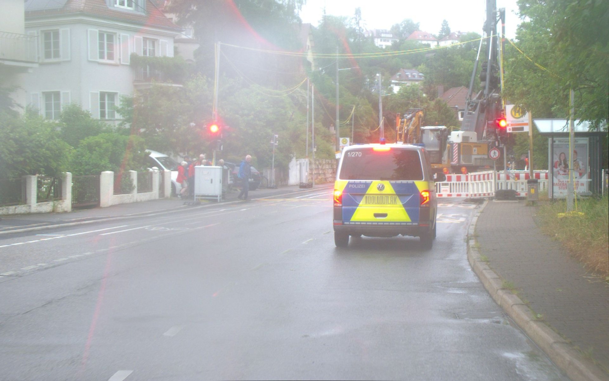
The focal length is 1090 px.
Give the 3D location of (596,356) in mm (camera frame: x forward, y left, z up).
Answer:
(7960, -2154, -1234)

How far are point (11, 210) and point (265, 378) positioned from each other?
21.6 meters

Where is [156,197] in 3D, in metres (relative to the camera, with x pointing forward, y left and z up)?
(39.52, 5.31, -0.39)

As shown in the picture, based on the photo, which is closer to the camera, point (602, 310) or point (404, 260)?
point (602, 310)

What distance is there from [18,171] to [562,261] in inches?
676

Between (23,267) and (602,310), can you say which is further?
(23,267)

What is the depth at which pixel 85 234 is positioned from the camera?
22667 millimetres

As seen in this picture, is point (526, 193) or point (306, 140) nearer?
point (526, 193)

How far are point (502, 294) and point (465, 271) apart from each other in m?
3.52

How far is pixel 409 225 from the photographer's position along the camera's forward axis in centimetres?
1954

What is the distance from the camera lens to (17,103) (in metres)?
34.5

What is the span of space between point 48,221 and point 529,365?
1940cm

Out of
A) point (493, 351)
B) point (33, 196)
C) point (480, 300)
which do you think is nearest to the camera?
point (493, 351)

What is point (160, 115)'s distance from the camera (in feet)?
155

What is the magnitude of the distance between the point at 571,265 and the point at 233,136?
27810 mm

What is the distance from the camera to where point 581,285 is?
499 inches

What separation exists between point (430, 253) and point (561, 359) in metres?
11.0

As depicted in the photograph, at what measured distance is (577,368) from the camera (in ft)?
25.8

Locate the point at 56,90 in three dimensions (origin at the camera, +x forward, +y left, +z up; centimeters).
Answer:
(5411, 1224, 478)

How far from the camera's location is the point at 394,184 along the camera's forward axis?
19588 mm

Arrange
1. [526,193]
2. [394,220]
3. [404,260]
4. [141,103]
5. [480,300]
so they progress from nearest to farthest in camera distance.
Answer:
[480,300]
[404,260]
[394,220]
[526,193]
[141,103]

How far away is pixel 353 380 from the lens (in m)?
7.77

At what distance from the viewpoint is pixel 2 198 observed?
27713 mm
